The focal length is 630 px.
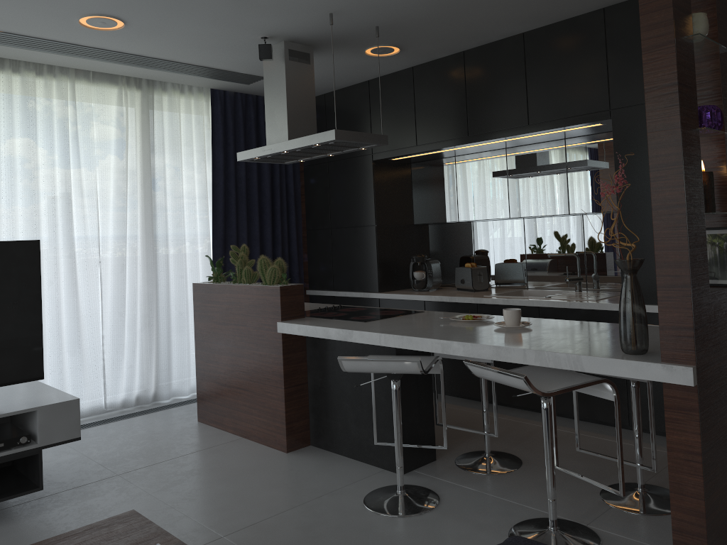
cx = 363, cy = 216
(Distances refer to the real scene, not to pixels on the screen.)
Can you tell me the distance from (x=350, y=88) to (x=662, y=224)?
371 cm

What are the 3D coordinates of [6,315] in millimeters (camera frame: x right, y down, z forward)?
(-1738, 482, 3054)

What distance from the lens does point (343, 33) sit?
407cm

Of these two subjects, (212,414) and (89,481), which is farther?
(212,414)

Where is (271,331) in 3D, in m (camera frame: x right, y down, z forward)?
(-0.55, 0.68, 3.72)

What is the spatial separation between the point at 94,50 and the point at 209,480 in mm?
2804

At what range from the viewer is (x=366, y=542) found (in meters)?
2.52

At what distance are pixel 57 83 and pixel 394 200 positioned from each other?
109 inches

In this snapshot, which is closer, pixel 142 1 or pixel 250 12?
pixel 142 1

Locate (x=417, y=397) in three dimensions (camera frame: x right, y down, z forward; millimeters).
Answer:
(288, 958, 3326)

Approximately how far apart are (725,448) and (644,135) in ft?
6.49

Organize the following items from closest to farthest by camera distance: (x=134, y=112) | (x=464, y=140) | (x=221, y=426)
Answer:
(x=221, y=426) → (x=464, y=140) → (x=134, y=112)

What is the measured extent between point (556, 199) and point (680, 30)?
8.30ft

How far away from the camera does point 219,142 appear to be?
5.36 meters

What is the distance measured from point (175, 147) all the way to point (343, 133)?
80.1 inches

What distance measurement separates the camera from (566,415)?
405 cm

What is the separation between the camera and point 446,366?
4710 millimetres

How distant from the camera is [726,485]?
216 cm

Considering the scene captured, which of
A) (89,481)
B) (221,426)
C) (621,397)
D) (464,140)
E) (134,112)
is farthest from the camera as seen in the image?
(134,112)

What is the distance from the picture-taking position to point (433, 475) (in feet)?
10.5

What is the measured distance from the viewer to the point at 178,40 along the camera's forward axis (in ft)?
13.3

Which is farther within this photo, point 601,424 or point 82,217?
point 82,217

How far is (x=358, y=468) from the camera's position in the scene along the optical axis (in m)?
3.33
